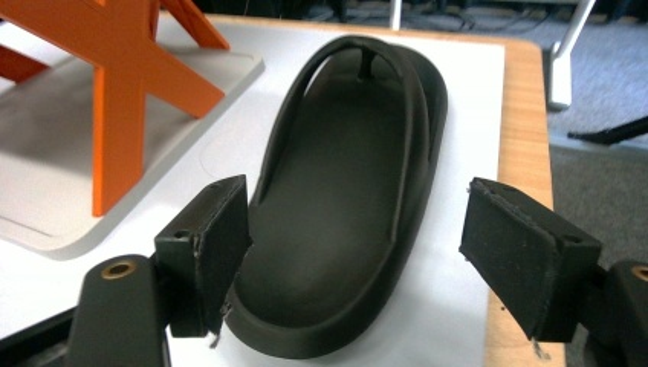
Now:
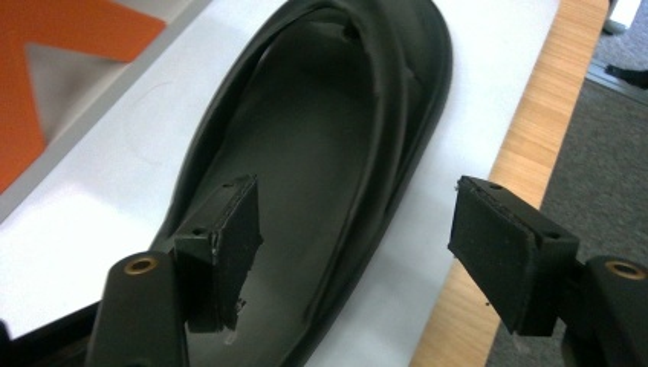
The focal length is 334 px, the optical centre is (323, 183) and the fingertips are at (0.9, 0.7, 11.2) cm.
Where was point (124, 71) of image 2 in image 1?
[198, 123]
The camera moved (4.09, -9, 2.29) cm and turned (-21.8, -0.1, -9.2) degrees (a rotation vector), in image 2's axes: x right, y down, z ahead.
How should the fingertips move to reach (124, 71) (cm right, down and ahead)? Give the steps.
Same point in image 1: (198, 123)
Lens distortion: small
Without the rotation = (198, 123) rotated by (21.8, 0.1, 9.2) degrees = (202, -49)
Parallax in y = -49 − 71 = -120 px
Pixels from centre = -49 − 183 = -232 px
Depth = (focal length × move down − pixels from centre × move ahead) ÷ parallax = (334 × (-9) − (-232) × 2.29) ÷ (-120) = (-3006 − (-531.28)) ÷ (-120) = -2474.72 ÷ (-120) = 20.6 cm
Right of the camera ≈ -12.4 cm
Down from the camera ≈ -7.0 cm
From the fingertips = (right, down, depth) − fingertips = (-12.4, -7.0, 20.6) − (0.9, 0.7, 11.2) = (-13.3, -7.7, 9.4) cm
Between the fingers? no
